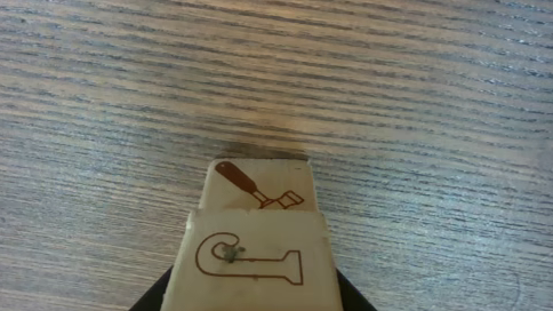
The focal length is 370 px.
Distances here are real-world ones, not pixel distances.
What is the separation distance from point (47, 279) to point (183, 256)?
0.101 metres

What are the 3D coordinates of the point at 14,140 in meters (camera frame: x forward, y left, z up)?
(0.106, 0.079, 0.005)

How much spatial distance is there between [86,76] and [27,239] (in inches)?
2.80

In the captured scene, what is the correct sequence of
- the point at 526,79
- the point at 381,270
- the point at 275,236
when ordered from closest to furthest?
1. the point at 275,236
2. the point at 526,79
3. the point at 381,270

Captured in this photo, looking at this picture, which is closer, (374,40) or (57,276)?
(374,40)

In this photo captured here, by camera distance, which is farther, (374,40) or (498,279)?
(498,279)

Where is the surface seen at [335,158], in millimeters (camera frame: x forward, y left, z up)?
(110, -17, -1)

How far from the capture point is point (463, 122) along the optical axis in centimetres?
10.4

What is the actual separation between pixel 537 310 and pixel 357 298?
4.44 inches

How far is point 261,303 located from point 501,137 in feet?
0.275

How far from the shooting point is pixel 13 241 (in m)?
0.128

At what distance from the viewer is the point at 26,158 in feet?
0.360

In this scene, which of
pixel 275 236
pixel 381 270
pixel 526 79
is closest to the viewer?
pixel 275 236

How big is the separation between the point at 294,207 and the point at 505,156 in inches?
2.59

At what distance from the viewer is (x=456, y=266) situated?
13.3cm

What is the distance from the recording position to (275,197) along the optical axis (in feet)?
0.302

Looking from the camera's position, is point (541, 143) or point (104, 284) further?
point (104, 284)

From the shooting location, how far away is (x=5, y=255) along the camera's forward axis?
0.433ft

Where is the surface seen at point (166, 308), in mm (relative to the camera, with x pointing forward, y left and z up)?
(63, 19, -26)

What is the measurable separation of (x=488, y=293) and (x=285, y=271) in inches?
4.25

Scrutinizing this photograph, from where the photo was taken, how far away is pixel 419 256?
13.1cm

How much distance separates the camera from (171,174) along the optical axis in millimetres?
113

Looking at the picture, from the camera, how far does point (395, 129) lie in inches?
4.13
